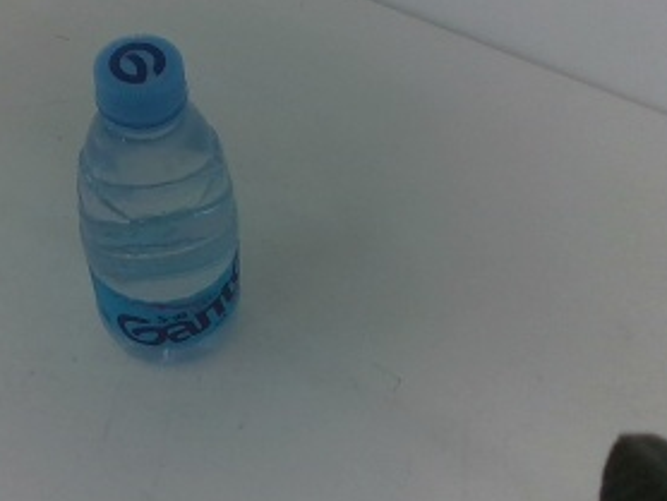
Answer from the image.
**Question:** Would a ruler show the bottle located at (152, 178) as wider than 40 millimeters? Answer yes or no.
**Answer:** Yes

